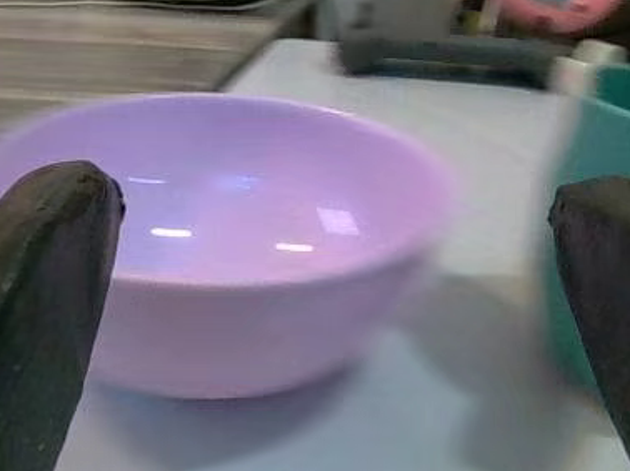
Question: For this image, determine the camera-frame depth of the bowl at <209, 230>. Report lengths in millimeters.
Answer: 262 millimeters

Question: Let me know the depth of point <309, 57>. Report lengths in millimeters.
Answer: 625 millimeters

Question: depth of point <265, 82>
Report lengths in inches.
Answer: 20.8 inches

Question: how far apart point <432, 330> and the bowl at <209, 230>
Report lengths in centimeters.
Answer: 9.3 centimeters

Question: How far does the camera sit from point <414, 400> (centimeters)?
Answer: 22.4 centimeters

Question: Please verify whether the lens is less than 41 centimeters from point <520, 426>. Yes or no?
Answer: yes

